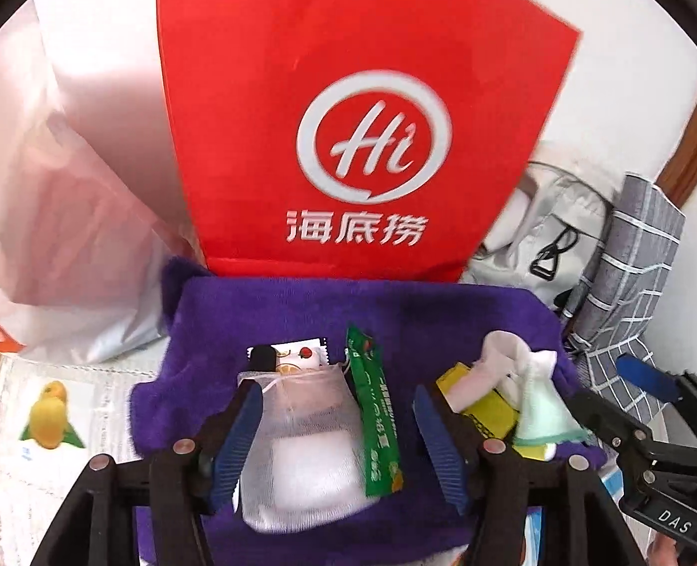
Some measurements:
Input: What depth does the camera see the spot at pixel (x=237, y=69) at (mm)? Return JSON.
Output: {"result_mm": 114}
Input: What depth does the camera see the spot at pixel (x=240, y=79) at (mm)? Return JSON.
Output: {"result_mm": 119}
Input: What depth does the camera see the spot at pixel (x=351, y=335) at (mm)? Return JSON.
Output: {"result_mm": 224}
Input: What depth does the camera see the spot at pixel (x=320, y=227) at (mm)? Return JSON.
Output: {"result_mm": 205}
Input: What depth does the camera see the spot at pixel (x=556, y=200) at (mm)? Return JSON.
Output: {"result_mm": 229}
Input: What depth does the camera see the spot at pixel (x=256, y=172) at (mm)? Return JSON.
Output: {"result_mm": 165}
